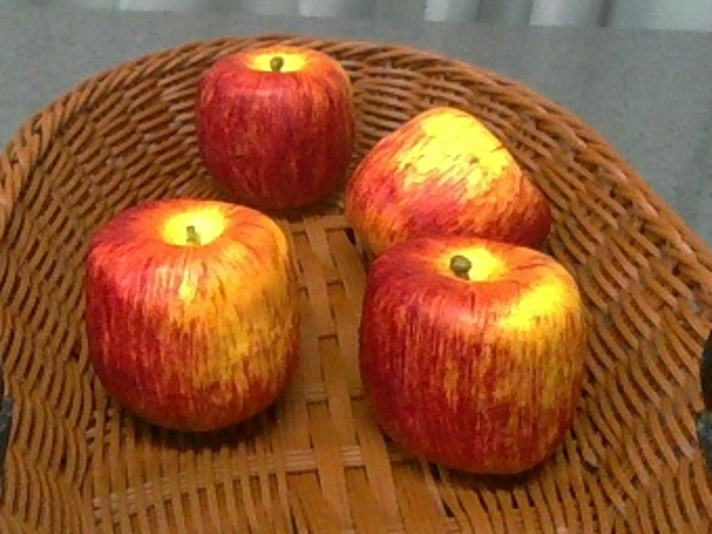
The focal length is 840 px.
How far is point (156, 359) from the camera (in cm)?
23.7
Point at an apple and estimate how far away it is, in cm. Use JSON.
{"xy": [474, 331], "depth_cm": 22.7}
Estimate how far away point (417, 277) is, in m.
0.245
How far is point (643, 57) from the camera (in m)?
0.603
